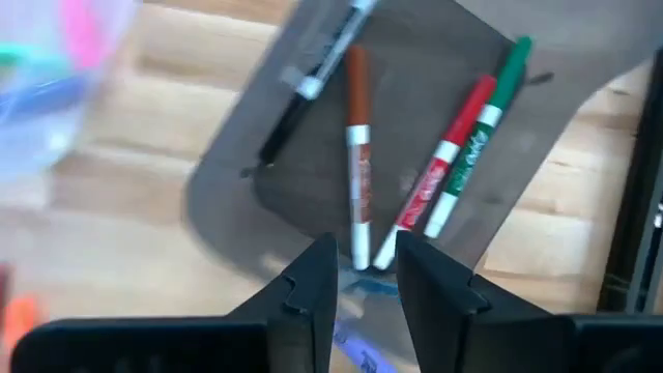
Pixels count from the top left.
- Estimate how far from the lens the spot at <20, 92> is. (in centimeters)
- 19.8cm
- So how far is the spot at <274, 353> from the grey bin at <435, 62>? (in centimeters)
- 21.1cm
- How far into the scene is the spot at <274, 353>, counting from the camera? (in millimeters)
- 37mm
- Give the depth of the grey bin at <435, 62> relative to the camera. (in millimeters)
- 211mm
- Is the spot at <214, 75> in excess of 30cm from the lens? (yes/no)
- no
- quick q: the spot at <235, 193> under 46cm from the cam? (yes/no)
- yes
